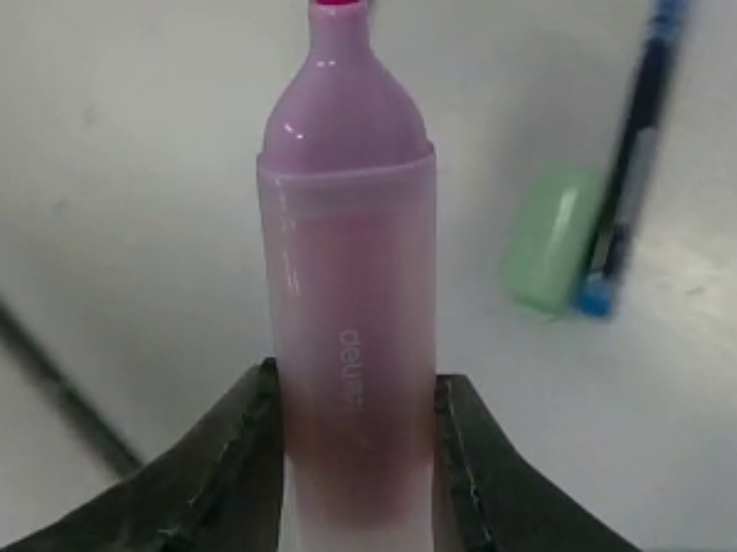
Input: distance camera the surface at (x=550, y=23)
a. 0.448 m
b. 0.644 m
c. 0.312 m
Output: c.
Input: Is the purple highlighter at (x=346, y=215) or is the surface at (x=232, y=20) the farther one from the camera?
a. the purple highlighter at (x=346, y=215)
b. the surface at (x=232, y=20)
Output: b.
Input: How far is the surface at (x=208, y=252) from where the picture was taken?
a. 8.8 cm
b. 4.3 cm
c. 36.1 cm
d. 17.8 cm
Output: c.
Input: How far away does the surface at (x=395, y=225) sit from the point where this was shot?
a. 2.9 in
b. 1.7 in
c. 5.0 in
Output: c.
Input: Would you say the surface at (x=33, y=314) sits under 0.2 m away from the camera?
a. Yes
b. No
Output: b.
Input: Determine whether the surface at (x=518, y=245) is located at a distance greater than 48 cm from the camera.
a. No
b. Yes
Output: a.
